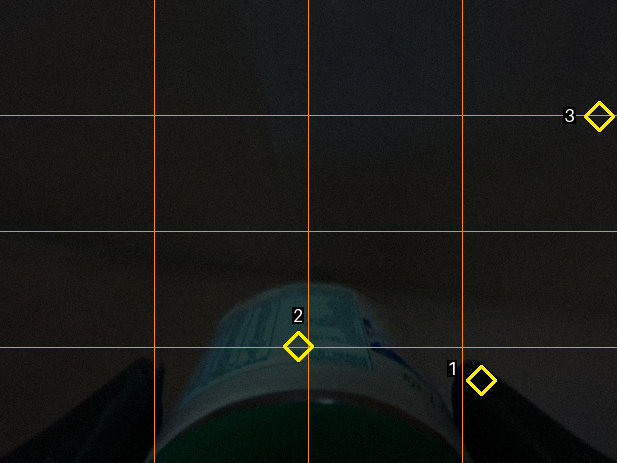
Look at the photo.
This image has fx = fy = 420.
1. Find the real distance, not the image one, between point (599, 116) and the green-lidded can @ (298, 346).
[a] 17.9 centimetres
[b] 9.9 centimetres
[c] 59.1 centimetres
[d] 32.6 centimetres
[a]
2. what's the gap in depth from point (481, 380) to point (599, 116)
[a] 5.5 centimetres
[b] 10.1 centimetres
[b]
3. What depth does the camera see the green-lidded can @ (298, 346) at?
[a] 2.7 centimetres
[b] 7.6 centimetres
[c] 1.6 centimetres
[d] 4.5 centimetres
[b]
